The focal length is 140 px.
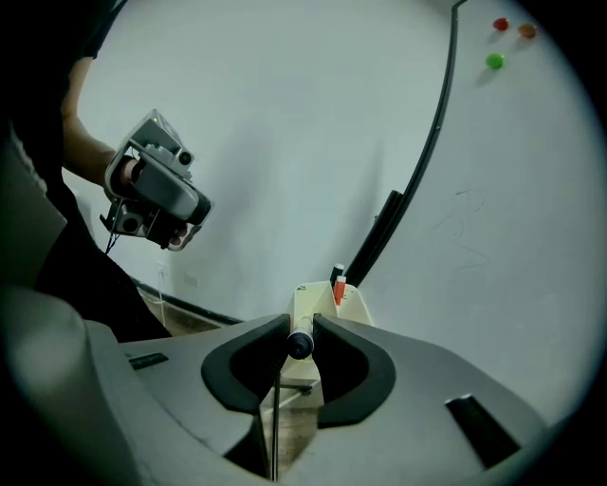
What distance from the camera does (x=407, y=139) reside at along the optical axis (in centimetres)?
48.6

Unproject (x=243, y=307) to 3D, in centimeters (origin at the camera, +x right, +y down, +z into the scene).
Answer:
(-38.9, 42.1, 83.0)

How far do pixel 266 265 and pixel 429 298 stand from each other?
67.9 cm

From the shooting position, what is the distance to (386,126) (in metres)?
0.465

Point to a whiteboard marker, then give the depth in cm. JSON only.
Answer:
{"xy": [301, 345], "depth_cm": 9.2}

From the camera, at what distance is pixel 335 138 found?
0.487 m

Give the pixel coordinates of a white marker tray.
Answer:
(315, 307)

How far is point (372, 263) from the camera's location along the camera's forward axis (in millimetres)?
214

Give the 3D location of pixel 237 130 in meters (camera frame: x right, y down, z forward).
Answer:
(-0.258, -0.432, 0.446)

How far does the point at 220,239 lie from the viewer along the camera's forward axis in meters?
0.630

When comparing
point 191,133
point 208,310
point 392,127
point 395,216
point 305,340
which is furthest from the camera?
point 208,310

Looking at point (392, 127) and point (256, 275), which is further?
point (256, 275)

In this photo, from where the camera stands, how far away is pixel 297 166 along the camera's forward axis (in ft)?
1.732

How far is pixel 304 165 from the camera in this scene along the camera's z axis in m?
0.528

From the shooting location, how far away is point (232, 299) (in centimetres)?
79.7

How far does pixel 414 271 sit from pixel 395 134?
0.667 m

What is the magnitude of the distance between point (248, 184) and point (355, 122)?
1.643 feet

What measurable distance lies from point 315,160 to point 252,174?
25.5 cm

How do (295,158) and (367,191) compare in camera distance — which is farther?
(367,191)
